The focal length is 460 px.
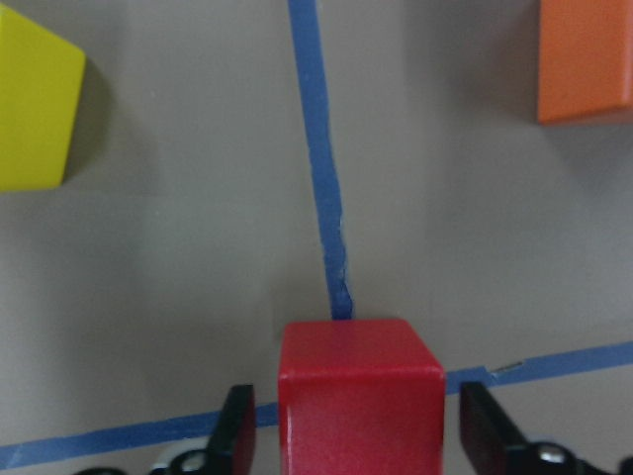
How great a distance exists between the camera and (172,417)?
0.19 meters

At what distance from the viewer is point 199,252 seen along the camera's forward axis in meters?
0.18

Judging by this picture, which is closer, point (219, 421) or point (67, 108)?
point (219, 421)

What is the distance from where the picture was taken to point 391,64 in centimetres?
17.0

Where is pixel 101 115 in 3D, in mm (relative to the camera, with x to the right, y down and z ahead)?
(-79, -45, 167)

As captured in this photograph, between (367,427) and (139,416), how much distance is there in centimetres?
10.1

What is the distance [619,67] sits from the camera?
5.01 inches

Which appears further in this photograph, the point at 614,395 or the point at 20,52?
the point at 614,395

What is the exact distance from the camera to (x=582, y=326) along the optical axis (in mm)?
188

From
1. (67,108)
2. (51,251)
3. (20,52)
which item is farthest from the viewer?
(51,251)

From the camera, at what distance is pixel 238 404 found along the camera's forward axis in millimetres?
138

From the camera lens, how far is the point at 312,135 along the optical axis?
0.17m

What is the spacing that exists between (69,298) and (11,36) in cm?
9.8

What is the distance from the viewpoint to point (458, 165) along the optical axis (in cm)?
17.7

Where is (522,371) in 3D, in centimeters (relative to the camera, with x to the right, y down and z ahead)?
(8.4, 5.5, 19.0)

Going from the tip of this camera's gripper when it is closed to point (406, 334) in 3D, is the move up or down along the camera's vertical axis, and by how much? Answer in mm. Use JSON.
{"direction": "up", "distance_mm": 23}

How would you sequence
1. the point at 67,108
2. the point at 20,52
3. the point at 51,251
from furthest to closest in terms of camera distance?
the point at 51,251 → the point at 67,108 → the point at 20,52

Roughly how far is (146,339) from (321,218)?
0.277ft

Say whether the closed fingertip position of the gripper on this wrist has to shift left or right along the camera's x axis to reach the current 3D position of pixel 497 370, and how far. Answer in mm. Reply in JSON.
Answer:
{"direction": "right", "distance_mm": 61}

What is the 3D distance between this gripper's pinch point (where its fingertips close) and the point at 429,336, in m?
0.04

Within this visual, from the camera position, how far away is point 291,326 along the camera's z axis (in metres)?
0.18

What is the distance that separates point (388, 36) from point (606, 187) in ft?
0.34

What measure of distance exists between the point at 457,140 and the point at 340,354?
9.2 cm

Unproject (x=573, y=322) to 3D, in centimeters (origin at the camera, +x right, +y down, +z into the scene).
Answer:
(10.4, 3.4, 18.8)

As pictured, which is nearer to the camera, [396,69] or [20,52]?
[20,52]

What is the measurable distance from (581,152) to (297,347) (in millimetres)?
132

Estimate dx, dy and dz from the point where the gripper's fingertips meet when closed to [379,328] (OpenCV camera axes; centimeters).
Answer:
(1.0, -2.4, 1.3)
